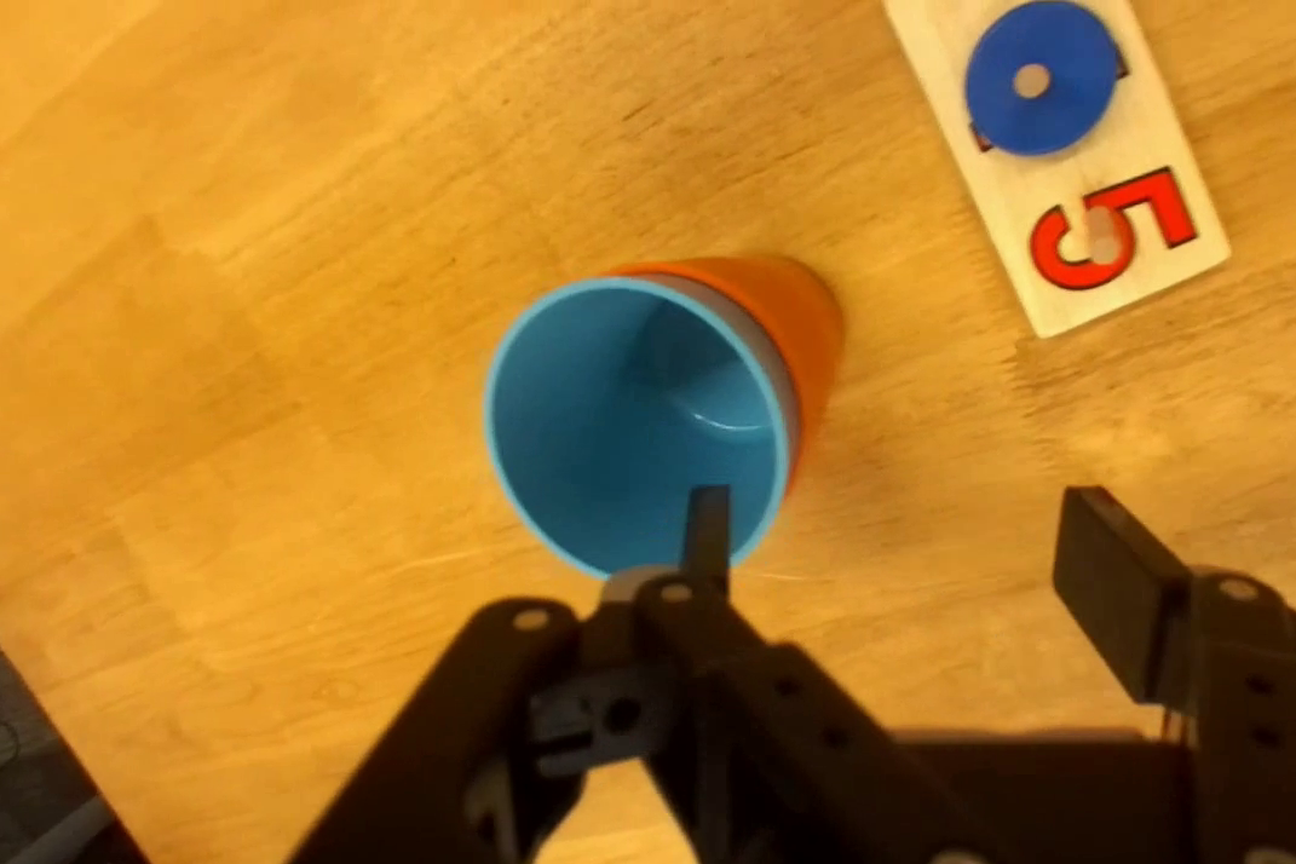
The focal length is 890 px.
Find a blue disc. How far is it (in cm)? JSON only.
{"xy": [1021, 131], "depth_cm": 23.6}
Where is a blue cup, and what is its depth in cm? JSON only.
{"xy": [640, 389], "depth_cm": 28.6}
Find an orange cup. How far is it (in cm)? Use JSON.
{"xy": [796, 328], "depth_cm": 22.8}
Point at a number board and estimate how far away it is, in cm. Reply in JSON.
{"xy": [1124, 171], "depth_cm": 24.1}
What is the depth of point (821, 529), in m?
0.32
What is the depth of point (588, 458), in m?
0.25
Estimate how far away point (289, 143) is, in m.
0.34
